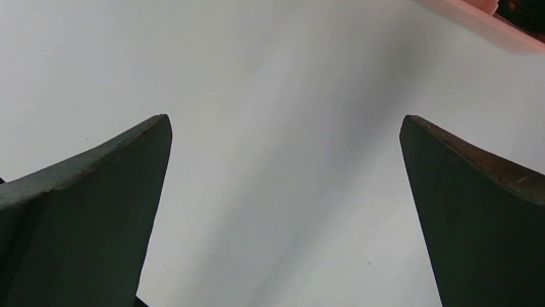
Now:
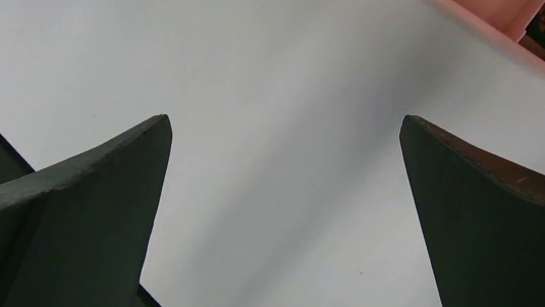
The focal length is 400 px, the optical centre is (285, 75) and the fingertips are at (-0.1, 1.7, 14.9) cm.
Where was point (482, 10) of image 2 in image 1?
out of view
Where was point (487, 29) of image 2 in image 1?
[463, 6]
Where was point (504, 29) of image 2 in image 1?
[479, 4]
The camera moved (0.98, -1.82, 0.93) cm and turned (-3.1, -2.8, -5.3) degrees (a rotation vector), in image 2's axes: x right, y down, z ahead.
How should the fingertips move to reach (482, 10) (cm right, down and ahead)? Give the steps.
In image 1: out of view, so can't triangulate
Depth ≈ 29.7 cm
Right of the camera ≈ 14.8 cm
Down from the camera ≈ -4.8 cm
Offset = (right, down, depth) - fingertips = (14.8, -4.8, 29.7) - (-0.1, 1.7, 14.9) = (14.9, -6.5, 14.8) cm
Is that point where the fingertips would close? no
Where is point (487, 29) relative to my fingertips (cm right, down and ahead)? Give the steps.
In image 1: (463, 6)
Lens distortion: small
Corrected for the turn = (463, 6) rotated by (3.1, 2.8, 5.3) degrees = (496, 0)
Parallax in y = 0 - 29 = -29 px
Pixels from centre = 0 - 75 = -75 px
Depth = (focal length · move down - pixels from centre · move ahead) / parallax = (400 · (-1.82) - (-75) · 0.93) / (-29) = (-728 - (-69.75)) / (-29) = -658.25 / (-29) = 22.7 cm
Right of the camera = (x - centre x) · depth / focal length = (487 - 285) · 22.7 / 400 = 11.5 cm
Down from the camera = (y - centre y) · depth / focal length = (29 - 75) · 22.7 / 400 = -2.6 cm
Offset = (right, down, depth) - fingertips = (11.5, -2.6, 22.7) - (-0.1, 1.7, 14.9) = (11.6, -4.3, 7.8) cm
Is that point where the fingertips would close? no
